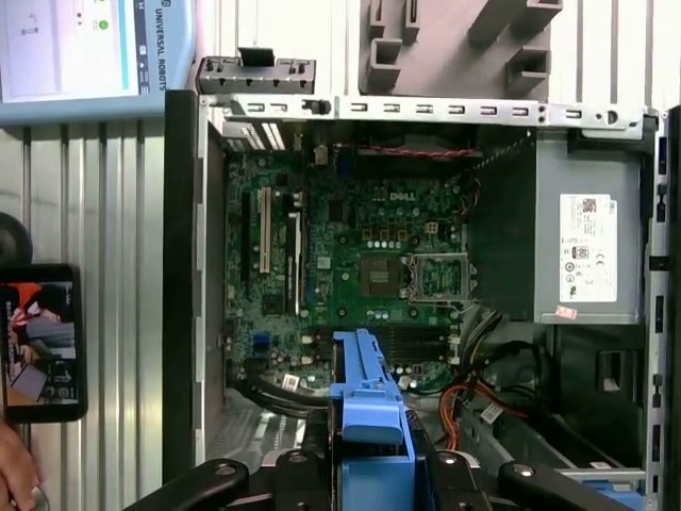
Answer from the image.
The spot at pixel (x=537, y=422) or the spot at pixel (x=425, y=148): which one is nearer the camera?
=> the spot at pixel (x=425, y=148)
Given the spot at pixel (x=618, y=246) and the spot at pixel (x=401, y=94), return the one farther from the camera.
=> the spot at pixel (x=401, y=94)
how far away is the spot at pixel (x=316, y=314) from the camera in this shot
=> 17.2 inches
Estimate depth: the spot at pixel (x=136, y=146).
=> 17.5 inches
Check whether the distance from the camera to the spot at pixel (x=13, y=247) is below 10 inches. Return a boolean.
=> false
